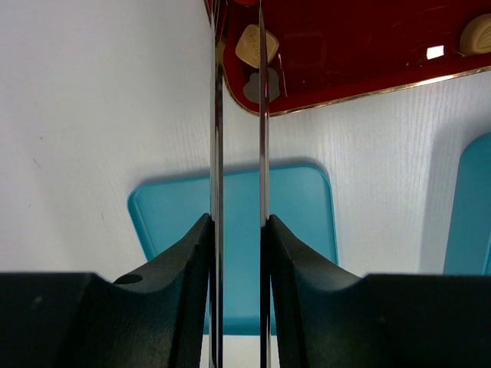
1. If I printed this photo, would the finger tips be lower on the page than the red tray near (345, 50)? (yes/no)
yes
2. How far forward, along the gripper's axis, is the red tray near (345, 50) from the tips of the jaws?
12.2 cm
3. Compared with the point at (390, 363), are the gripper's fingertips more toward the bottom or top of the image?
top
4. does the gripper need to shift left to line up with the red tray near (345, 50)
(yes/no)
no
